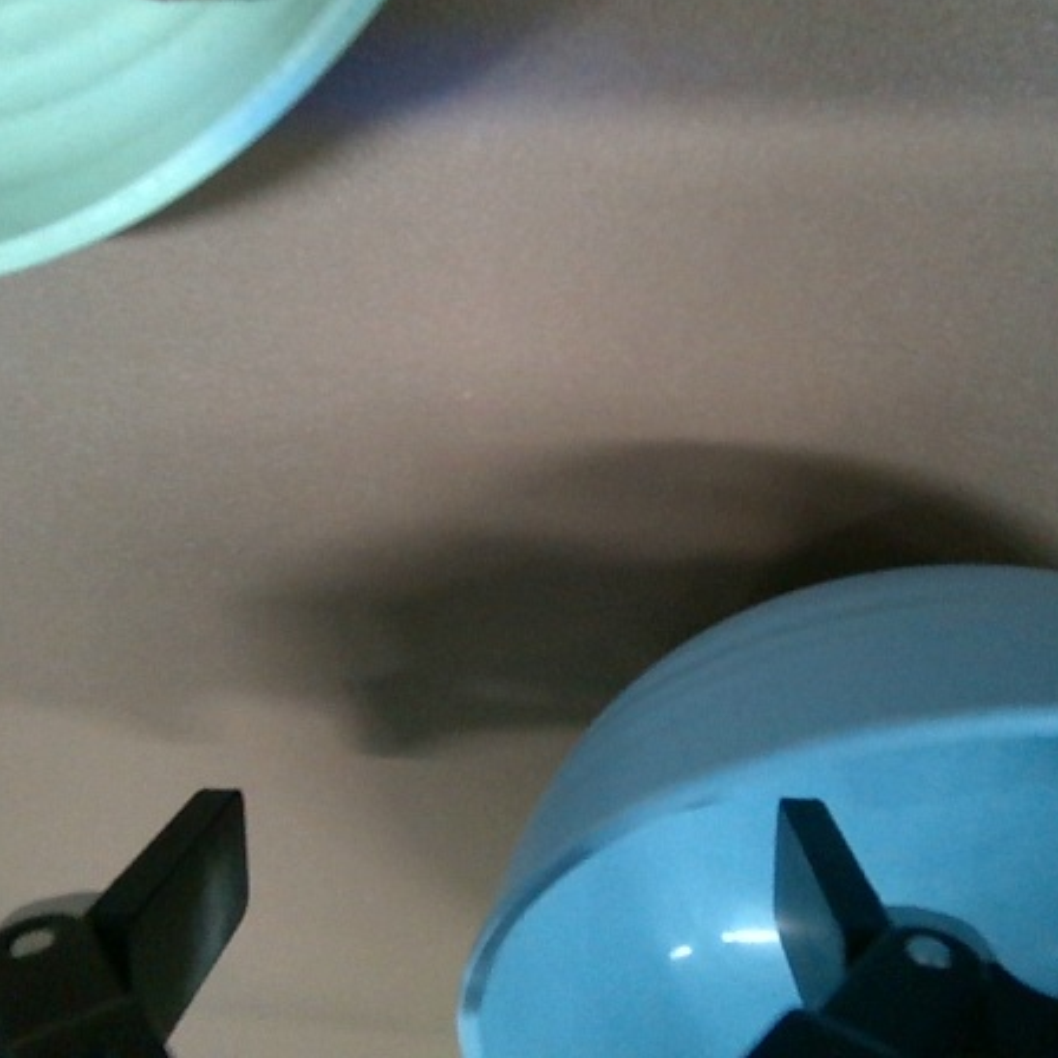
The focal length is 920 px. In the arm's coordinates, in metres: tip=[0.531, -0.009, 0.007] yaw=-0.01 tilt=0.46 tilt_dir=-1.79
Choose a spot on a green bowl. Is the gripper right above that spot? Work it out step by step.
Green bowl: pixel (8, 112)
Spot straight below the gripper: (524, 780)
Gap right in the image ≈ -0.053 m
Gap up in the image ≈ 0.123 m
Image right, in the arm's axes = (cos(yaw), sin(yaw)) = (cos(-0.01), sin(-0.01)) = (1.000, -0.010)
Image up, in the arm's axes = (-sin(yaw), cos(yaw)) = (0.010, 1.000)
Move = gap right × image right + gap up × image up = -0.053 × (1.000, -0.010) + 0.123 × (0.010, 1.000) = (-0.052, 0.124) m
New position = tip + move = (0.531, -0.009) + (-0.052, 0.124) = (0.479, 0.115) m
Distance to move = √((-0.052)² + 0.124²) = 0.134 m
Lined up (within 0.02 m)? 0.134 ≥ 0.02, so no
